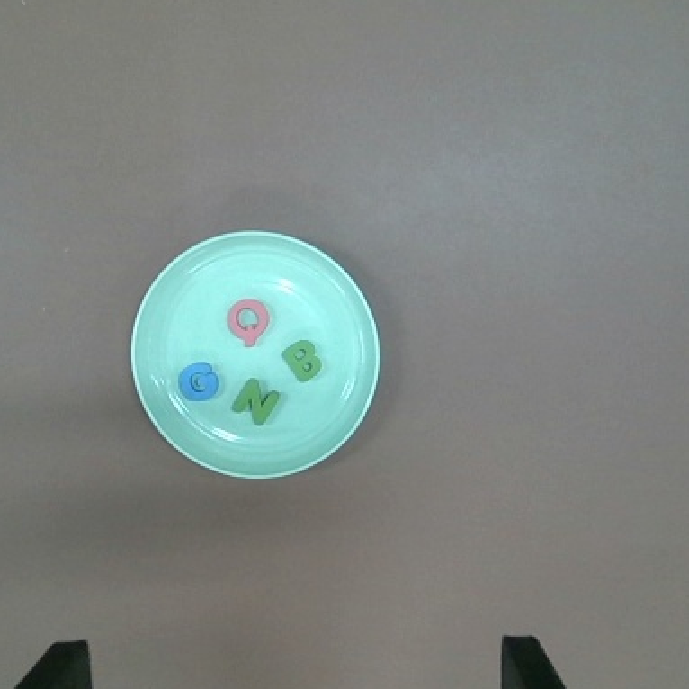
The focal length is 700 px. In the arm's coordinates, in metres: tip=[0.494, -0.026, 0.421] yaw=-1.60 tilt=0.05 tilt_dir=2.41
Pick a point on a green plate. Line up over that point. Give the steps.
Green plate: pixel (256, 335)
Going straight down, the gripper lands at: (341, 389)
Gap right in the image ~ -0.069 m
Gap up in the image ~ 0.045 m
Image right, in the arm's axes = (cos(yaw), sin(yaw)) = (cos(-1.60), sin(-1.60)) = (-0.029, -1.000)
Image up, in the arm's axes = (-sin(yaw), cos(yaw)) = (1.000, -0.029)
Move = gap right * image right + gap up * image up = -0.069 * (-0.029, -1.000) + 0.045 * (1.000, -0.029) = (0.047, 0.068) m
Goal = tip + move = (0.494, -0.026) + (0.047, 0.068) = (0.541, 0.042) m
Distance to move = sqrt(0.047**2 + 0.068**2) = 0.083 m
Lined up already (within 0.02 m)? 0.083 >= 0.02, so no
